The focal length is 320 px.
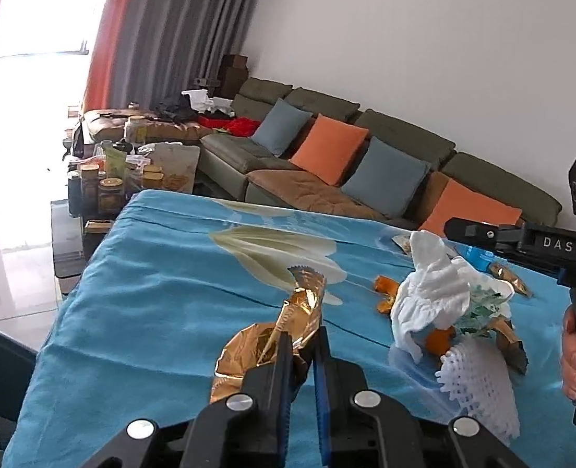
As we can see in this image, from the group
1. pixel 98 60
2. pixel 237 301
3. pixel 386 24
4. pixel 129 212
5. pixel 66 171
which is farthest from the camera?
pixel 98 60

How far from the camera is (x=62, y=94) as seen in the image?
268.2 centimetres

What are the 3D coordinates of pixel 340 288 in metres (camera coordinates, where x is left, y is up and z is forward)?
(-0.052, -0.054, 0.313)

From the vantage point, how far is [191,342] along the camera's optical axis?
0.201 metres

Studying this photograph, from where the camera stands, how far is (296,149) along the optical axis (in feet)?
7.312

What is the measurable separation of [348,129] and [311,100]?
624 mm

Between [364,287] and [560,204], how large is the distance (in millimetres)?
1632

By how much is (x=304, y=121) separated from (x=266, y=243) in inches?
78.15

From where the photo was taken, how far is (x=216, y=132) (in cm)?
236.5

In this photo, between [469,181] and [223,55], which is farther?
[223,55]

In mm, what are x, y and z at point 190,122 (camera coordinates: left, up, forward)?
(798, 913, 2440)

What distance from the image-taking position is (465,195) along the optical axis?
1416mm

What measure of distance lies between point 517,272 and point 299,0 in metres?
3.278

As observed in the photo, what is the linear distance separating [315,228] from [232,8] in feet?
12.483

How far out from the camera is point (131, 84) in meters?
2.904

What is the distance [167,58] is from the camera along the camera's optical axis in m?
2.990

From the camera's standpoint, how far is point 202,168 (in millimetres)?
2271

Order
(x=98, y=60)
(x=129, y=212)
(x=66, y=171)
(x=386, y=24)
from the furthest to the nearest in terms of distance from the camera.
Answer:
1. (x=98, y=60)
2. (x=386, y=24)
3. (x=66, y=171)
4. (x=129, y=212)

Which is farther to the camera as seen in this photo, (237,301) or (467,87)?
(467,87)

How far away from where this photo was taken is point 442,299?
9.44 inches

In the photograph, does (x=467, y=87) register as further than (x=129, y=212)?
Yes

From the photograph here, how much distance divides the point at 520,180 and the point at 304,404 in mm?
1769

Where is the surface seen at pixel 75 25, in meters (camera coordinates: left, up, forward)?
(2.261, 2.254, 2.304)
